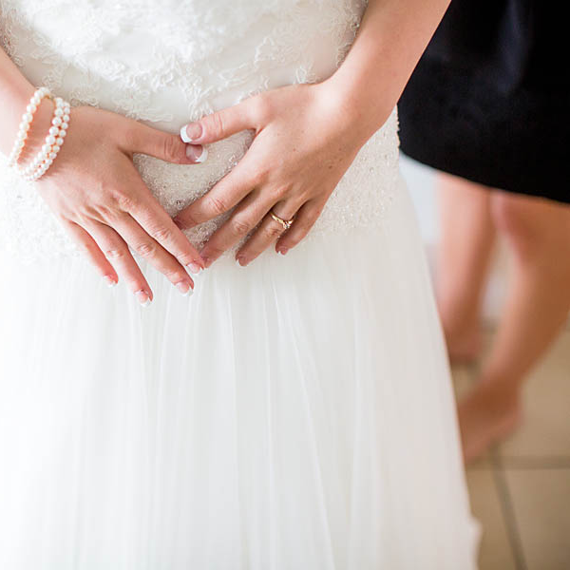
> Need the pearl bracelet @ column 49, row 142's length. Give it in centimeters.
6.3
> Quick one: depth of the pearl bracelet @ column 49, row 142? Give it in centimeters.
85.9
